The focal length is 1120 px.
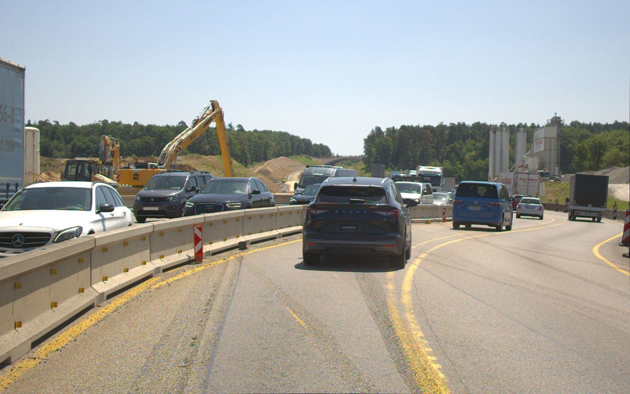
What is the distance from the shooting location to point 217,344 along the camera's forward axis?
33.7ft

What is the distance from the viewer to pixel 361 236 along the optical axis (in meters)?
18.7

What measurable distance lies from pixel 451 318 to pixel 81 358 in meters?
4.83

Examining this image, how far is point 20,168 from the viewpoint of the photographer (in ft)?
78.1

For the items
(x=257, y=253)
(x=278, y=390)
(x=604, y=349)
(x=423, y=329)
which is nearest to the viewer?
(x=278, y=390)

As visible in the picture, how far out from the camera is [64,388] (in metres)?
8.10

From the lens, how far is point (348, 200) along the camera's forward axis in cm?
1887

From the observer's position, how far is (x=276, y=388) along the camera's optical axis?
8.05 metres

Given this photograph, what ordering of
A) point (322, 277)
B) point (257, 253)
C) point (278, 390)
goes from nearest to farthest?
point (278, 390)
point (322, 277)
point (257, 253)

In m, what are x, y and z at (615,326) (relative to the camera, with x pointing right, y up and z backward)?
(3.41, -1.49, -12.65)

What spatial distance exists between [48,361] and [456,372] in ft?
11.0

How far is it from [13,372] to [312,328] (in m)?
3.54

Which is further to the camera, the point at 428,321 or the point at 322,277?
the point at 322,277

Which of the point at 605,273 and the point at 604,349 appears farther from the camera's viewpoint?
the point at 605,273

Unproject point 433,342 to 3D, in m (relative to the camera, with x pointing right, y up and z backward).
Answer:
(1.15, -1.41, -10.73)

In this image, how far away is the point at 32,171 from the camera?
24.7 meters

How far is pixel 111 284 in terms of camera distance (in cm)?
1376

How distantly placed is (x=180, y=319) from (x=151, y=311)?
0.91 m

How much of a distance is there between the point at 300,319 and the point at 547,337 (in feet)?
8.61

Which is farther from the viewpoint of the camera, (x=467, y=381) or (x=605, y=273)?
(x=605, y=273)

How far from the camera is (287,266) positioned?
19.7 metres

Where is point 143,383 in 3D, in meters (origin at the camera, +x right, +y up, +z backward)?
(-1.25, -1.39, -8.25)

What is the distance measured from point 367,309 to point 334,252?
206 inches
